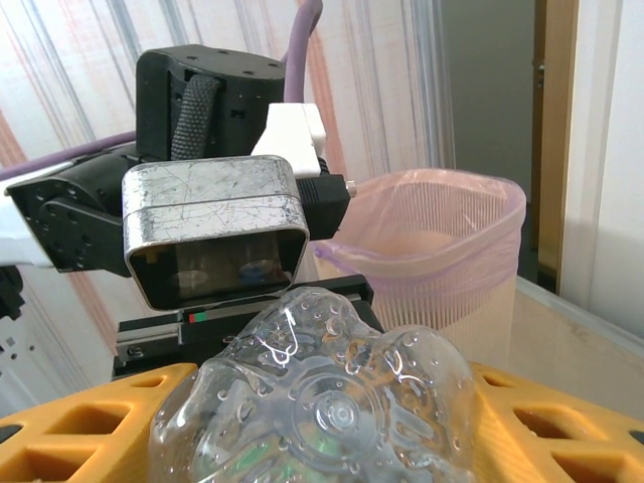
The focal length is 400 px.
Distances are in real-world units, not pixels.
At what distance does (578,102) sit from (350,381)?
0.762 metres

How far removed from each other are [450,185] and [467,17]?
2.197m

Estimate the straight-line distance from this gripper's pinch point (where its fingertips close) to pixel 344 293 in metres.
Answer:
0.070

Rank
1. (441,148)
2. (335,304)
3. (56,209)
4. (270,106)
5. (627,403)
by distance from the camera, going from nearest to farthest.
(335,304) → (270,106) → (56,209) → (627,403) → (441,148)

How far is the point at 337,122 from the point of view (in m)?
0.787

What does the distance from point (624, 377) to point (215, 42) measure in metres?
0.812

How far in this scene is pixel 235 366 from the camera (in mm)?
70

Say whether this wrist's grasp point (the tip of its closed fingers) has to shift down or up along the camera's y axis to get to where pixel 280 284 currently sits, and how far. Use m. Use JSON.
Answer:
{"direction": "up", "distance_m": 0.019}

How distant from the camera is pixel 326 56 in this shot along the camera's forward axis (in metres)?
0.737

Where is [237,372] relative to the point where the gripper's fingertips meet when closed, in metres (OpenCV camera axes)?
(-0.015, -0.011, -0.025)

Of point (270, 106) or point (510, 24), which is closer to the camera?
point (270, 106)

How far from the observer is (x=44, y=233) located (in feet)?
0.725

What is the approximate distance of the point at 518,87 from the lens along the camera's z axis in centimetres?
212.2

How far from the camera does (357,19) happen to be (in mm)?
734

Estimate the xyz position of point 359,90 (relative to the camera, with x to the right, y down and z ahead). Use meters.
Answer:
(0.079, -0.295, 0.782)

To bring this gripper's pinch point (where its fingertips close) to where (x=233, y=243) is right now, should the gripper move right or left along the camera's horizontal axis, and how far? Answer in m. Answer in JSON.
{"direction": "left", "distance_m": 0.022}

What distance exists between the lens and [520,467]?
58mm

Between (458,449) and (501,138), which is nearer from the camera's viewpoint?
(458,449)

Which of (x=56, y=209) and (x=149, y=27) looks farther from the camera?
(x=149, y=27)

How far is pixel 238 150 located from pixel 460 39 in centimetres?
267.3

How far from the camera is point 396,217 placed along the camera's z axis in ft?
2.121

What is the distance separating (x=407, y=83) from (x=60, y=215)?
2.448ft

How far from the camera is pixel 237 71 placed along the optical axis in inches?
6.57

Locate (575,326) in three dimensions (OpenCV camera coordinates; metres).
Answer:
(0.434, 0.148, 0.667)

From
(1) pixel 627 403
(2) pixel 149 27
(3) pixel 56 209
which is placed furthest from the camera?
(2) pixel 149 27

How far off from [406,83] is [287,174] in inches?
31.12

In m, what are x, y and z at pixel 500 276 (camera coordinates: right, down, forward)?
(0.204, 0.042, 0.445)
